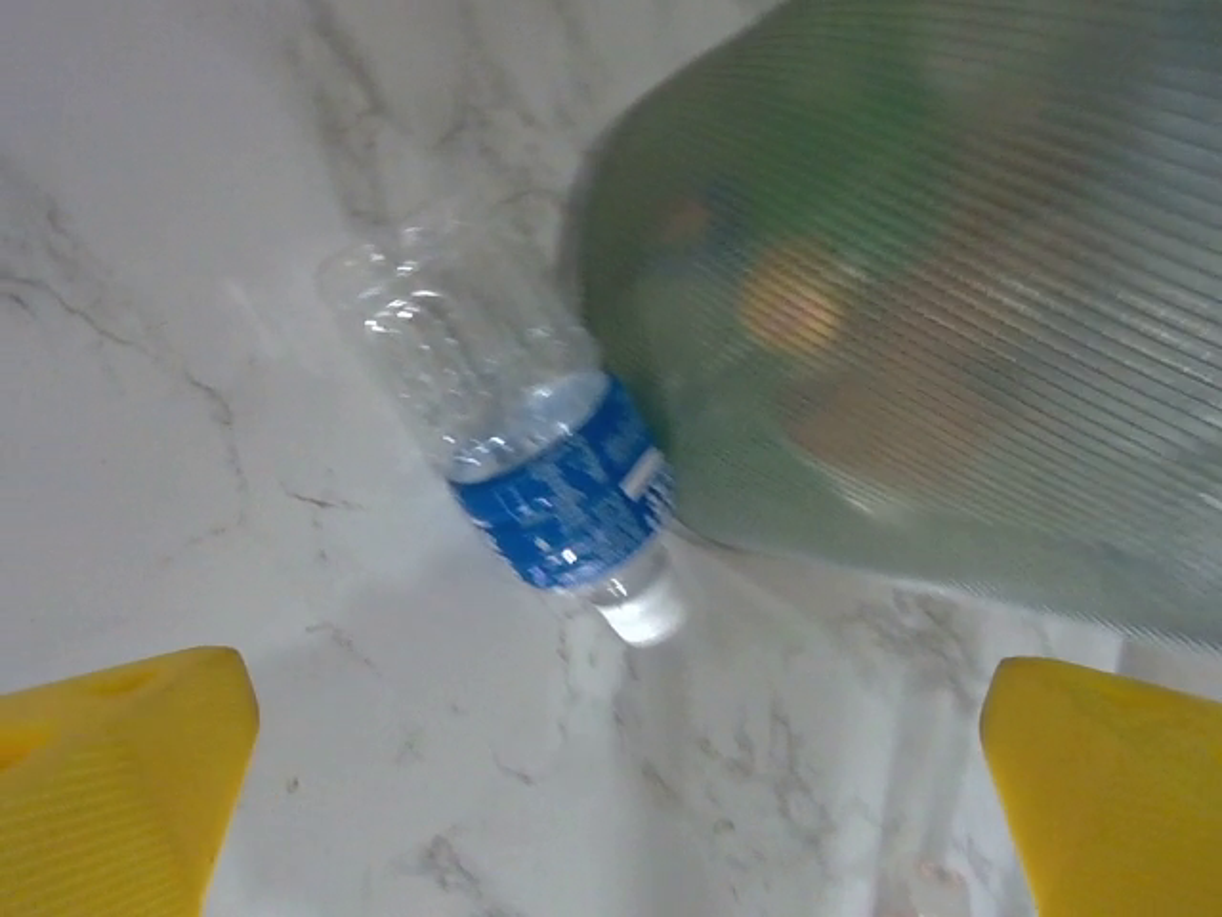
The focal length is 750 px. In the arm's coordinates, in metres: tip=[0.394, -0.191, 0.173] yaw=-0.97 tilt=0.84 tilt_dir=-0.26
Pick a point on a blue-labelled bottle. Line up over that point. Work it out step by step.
Blue-labelled bottle: pixel (545, 469)
Going straight down, the gripper lands at: (264, 548)
Gap right in the image ≈ 0.062 m
Gap up in the image ≈ 0.025 m
Image right, in the arm's axes = (cos(yaw), sin(yaw)) = (cos(-0.97), sin(-0.97)) = (0.565, -0.825)
Image up, in the arm's axes = (-sin(yaw), cos(yaw)) = (0.825, 0.565)
Move = gap right × image right + gap up × image up = 0.062 × (0.565, -0.825) + 0.025 × (0.825, 0.565) = (0.056, -0.037) m
Target = tip + move = (0.394, -0.191) + (0.056, -0.037) = (0.450, -0.228) m
Length of the move = √(0.056² + (-0.037)²) = 0.067 m
Lined up to begin with (within 0.02 m)? 0.067 ≥ 0.02, so no
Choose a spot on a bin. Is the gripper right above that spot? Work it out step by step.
Bin: pixel (919, 325)
Going straight down, the gripper lands at: (264, 548)
Gap right in the image ≈ 0.105 m
Gap up in the image ≈ 0.061 m
Image right, in the arm's axes = (cos(yaw), sin(yaw)) = (cos(-0.97), sin(-0.97)) = (0.565, -0.825)
Image up, in the arm's axes = (-sin(yaw), cos(yaw)) = (0.825, 0.565)
Move = gap right × image right + gap up × image up = 0.105 × (0.565, -0.825) + 0.061 × (0.825, 0.565) = (0.110, -0.052) m
Target = tip + move = (0.394, -0.191) + (0.110, -0.052) = (0.504, -0.243) m
Length of the move = √(0.110² + (-0.052)²) = 0.122 m
Lined up (within 0.02 m)? 0.122 ≥ 0.02, so no
